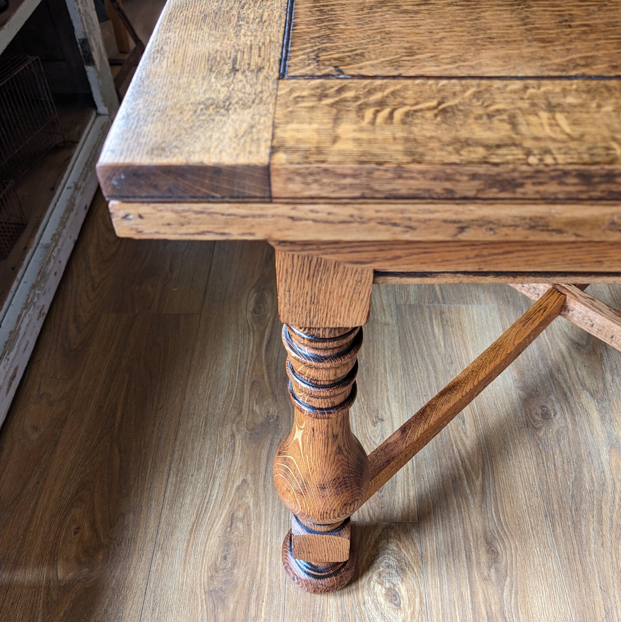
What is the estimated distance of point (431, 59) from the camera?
1.63 ft

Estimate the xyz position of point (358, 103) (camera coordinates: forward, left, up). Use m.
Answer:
(0.45, -0.03, 0.14)

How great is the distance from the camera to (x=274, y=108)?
0.45m

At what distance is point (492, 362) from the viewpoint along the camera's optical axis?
0.86 metres

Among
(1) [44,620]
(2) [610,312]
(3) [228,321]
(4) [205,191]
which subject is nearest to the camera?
(4) [205,191]

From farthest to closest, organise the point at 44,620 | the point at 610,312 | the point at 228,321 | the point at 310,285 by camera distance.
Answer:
the point at 228,321 → the point at 610,312 → the point at 44,620 → the point at 310,285

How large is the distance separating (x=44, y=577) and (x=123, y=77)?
3.88ft

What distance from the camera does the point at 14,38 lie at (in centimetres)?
138

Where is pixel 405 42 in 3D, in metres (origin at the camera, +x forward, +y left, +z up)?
(0.52, -0.08, 0.22)

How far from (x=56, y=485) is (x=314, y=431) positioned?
467 mm

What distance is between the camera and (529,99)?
0.45 metres

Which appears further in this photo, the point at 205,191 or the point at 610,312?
the point at 610,312

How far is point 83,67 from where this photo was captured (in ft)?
4.62

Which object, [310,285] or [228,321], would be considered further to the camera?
[228,321]

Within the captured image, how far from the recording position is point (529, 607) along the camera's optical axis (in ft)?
2.63

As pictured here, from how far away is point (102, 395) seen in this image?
40.3 inches

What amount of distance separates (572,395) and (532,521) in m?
0.25

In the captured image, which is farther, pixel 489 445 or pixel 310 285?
pixel 489 445

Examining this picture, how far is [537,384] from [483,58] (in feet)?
2.24

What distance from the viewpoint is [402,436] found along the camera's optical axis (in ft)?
2.61

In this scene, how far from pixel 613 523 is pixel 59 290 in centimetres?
100

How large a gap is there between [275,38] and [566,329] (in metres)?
0.82

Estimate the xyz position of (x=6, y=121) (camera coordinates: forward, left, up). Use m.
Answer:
(1.33, 0.63, 0.39)
